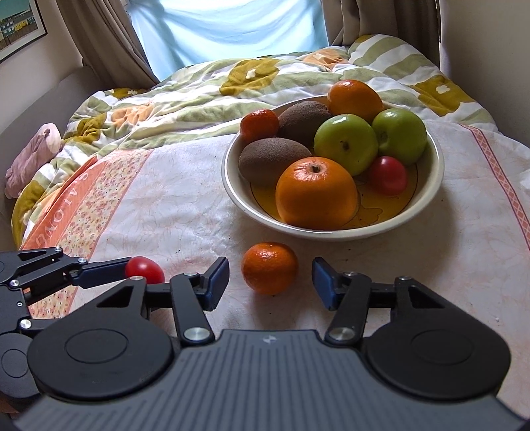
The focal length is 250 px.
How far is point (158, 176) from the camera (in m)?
0.301
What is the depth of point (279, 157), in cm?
20.4
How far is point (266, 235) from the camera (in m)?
0.201
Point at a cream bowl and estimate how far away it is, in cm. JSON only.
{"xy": [333, 234], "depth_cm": 14.7}
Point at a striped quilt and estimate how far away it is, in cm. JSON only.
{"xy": [199, 83], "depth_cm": 102.5}
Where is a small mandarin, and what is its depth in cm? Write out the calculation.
Location: (268, 267)
Opposite edges: (241, 266), (298, 271)
Apparent size = √((298 - 241)² + (271 - 266)²) = 57 px
Actual size ≈ 3.7 cm
Depth = focal length × actual size / apparent size = 250 × 3.7 / 57 = 16.2 cm
